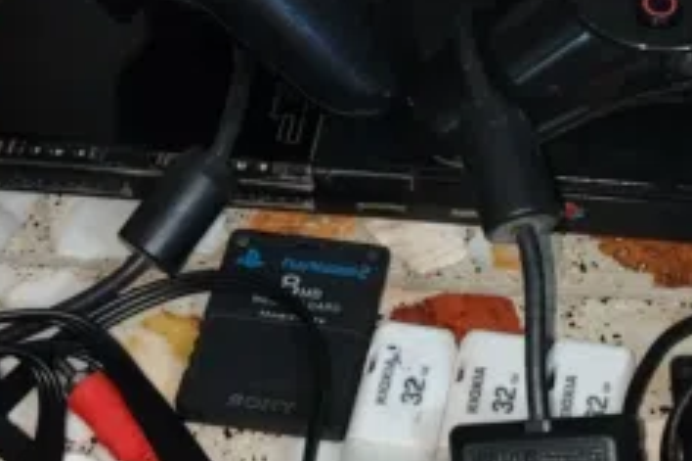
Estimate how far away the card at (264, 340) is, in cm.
42.5
